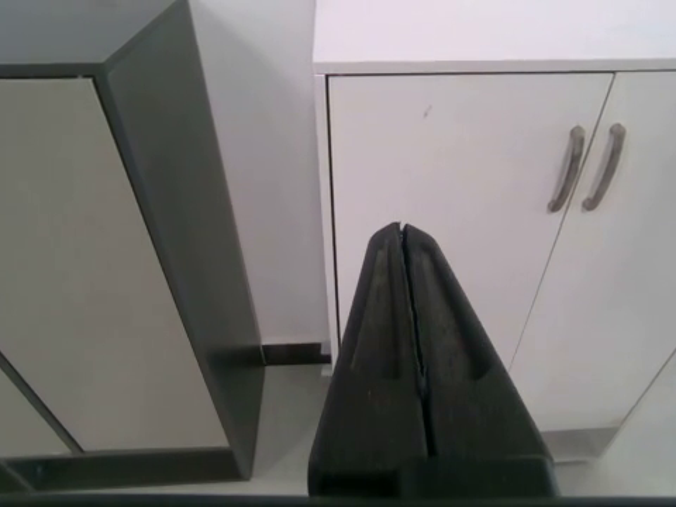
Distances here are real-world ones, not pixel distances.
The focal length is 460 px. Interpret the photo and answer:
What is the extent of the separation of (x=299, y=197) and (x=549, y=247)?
16.76 inches

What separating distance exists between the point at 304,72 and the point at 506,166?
13.65 inches

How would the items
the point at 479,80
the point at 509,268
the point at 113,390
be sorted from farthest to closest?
the point at 113,390, the point at 509,268, the point at 479,80

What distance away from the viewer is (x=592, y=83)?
38.2cm

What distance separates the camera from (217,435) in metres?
0.74

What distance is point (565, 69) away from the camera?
0.37 metres

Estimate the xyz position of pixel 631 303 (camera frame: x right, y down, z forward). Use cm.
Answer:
(37.4, 6.4, 56.6)

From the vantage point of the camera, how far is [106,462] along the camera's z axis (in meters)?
0.83

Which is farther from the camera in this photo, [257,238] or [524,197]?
[257,238]

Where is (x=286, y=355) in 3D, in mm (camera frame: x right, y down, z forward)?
(-117, 233, 1058)

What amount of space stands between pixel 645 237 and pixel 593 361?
9.35 inches

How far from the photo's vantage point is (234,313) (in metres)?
0.79

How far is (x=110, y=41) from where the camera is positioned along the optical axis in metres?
0.42

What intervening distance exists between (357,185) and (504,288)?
9.33 inches

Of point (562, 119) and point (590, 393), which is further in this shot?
point (590, 393)

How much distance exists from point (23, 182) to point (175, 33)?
9.52 inches

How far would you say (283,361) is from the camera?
1069mm

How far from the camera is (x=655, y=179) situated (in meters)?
0.45

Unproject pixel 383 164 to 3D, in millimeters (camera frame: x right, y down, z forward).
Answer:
(42, -81, 422)

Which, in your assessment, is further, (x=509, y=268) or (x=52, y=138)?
(x=509, y=268)

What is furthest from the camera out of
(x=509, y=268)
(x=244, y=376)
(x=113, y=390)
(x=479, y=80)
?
(x=244, y=376)

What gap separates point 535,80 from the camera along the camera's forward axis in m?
0.38

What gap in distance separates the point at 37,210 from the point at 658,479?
3.615 feet
